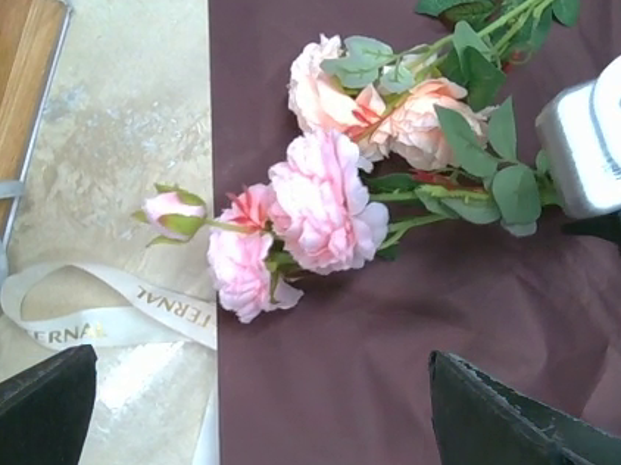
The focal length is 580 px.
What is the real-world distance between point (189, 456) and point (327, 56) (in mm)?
253

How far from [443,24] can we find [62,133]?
0.849ft

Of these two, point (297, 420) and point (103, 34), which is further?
point (103, 34)

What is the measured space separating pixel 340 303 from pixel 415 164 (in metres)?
0.097

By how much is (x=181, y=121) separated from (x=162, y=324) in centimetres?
13.0

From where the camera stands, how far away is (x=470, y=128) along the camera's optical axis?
0.316 meters

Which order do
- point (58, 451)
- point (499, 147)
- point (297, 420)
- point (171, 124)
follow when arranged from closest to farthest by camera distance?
point (58, 451) → point (499, 147) → point (297, 420) → point (171, 124)

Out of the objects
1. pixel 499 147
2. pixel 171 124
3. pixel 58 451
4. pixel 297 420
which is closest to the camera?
pixel 58 451

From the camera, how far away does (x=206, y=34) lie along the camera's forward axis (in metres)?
0.380

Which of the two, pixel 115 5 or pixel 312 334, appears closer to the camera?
pixel 312 334

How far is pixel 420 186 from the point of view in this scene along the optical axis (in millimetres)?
319

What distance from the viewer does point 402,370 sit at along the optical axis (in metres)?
0.356

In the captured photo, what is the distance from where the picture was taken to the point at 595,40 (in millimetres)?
394

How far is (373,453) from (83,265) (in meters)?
0.214

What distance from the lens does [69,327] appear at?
346mm

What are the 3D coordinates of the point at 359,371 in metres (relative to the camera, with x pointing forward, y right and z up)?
(0.353, 0.031, -0.086)

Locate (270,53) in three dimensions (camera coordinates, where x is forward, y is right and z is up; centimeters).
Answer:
(38.0, -2.7, 11.6)

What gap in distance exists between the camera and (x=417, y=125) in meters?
0.329

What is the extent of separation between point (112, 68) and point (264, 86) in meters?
0.099

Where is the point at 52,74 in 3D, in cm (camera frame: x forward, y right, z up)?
(36.8, -16.6, 10.2)

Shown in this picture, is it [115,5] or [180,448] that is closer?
[180,448]

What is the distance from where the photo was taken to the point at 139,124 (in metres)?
0.370

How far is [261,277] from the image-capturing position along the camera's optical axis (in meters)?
0.323
